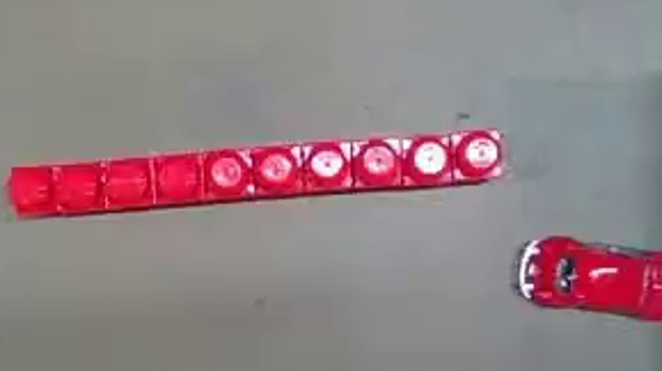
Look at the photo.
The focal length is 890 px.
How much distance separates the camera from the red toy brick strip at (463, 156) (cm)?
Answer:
54.4
